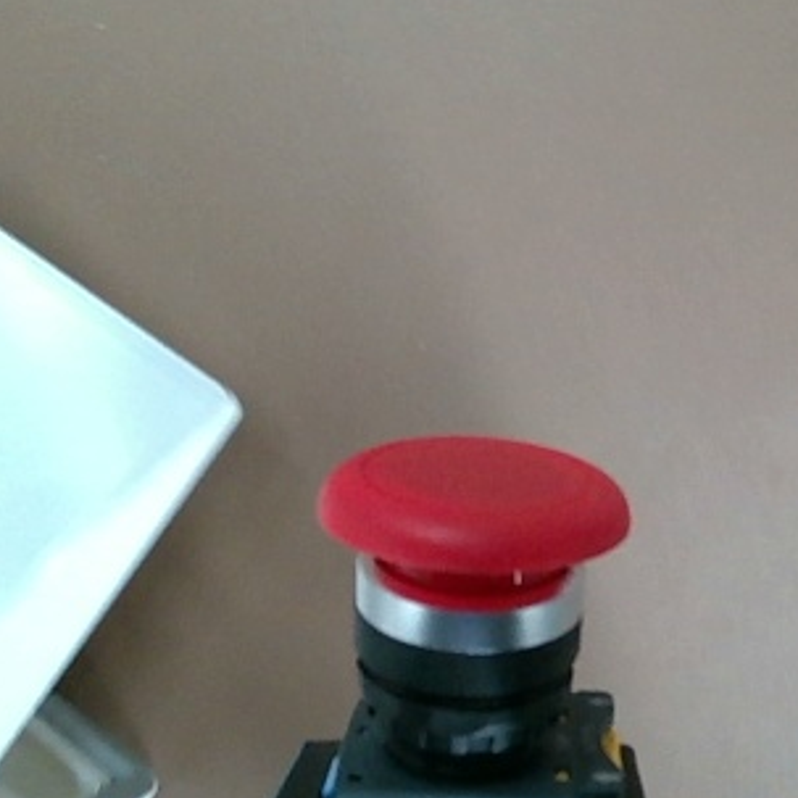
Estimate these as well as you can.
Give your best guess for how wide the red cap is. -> 3.9 centimeters.
